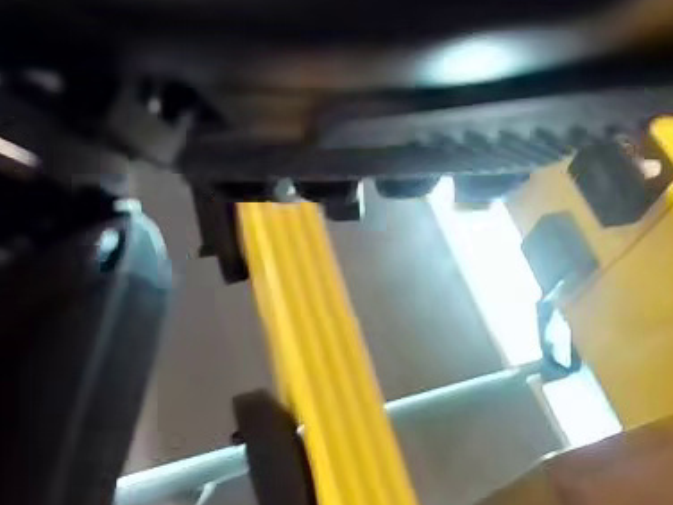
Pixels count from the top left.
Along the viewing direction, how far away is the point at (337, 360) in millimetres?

Close to 349 mm.

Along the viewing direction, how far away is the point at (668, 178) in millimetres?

Close to 690 mm.

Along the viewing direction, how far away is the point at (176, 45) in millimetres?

Close to 52 mm.

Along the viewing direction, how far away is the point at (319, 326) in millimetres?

Close to 358 mm.

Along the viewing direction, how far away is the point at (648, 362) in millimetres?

Close to 764 mm.

